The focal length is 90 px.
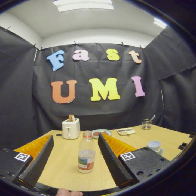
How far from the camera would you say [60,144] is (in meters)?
0.512

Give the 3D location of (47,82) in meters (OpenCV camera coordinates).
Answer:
(-0.631, -0.244, 0.985)

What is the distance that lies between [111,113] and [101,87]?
37.4 centimetres

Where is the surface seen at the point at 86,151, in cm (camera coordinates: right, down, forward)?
(-2.6, 19.9, 24.2)

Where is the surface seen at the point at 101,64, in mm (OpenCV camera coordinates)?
(76, -515, 1141)

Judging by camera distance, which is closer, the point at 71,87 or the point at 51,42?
the point at 71,87

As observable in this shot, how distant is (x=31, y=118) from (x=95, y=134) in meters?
0.767

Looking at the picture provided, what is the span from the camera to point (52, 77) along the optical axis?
101.5 cm

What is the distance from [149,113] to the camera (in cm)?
108.4

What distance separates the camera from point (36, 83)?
0.928 meters

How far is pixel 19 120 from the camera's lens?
64.1cm

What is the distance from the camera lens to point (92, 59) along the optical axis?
3.735 feet

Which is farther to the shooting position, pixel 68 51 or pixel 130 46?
pixel 130 46

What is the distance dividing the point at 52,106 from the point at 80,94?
374 mm

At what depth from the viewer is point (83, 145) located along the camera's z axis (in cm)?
25.2

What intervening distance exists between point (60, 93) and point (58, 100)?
4.31 inches

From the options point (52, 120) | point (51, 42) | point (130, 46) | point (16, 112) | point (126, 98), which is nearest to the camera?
point (16, 112)

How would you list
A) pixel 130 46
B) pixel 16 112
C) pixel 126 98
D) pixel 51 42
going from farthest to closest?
pixel 51 42 > pixel 130 46 > pixel 126 98 > pixel 16 112

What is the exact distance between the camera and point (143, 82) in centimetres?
115.4

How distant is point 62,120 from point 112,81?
81.3cm

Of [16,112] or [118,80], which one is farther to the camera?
[118,80]

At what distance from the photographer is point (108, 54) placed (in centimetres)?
119.5

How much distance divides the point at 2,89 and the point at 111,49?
62.39 inches
